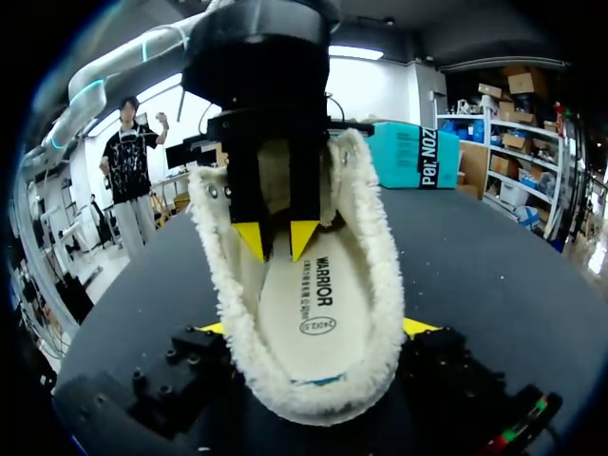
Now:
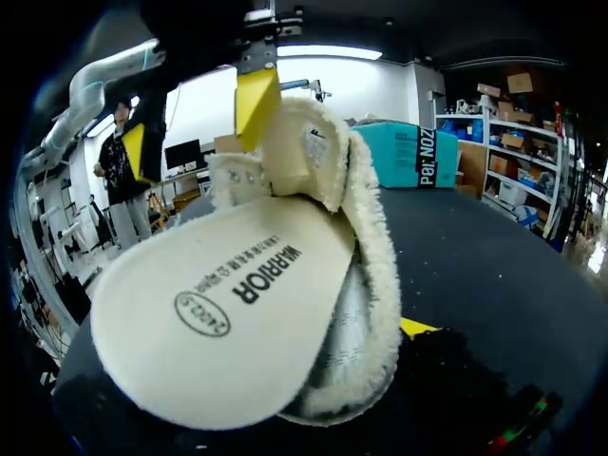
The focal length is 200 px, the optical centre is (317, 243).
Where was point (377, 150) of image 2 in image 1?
[379, 150]
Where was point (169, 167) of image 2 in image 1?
[170, 167]
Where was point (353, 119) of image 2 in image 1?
[355, 119]
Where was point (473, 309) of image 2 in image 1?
[475, 309]
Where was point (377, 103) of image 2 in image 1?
[379, 102]
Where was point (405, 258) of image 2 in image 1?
[407, 260]
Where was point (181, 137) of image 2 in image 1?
[186, 133]
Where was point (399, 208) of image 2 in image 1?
[401, 208]
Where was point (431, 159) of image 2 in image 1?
[433, 159]
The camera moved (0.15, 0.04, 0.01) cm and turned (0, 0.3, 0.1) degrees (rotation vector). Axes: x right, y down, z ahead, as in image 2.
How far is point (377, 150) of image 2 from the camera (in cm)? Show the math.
Match in image 1: (379, 150)
Lens distortion: too large to triangulate
Depth ≈ 39.7 cm
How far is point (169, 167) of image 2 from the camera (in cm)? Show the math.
Match in image 1: (170, 167)
Lens distortion: too large to triangulate
Depth ≈ 213.4 cm
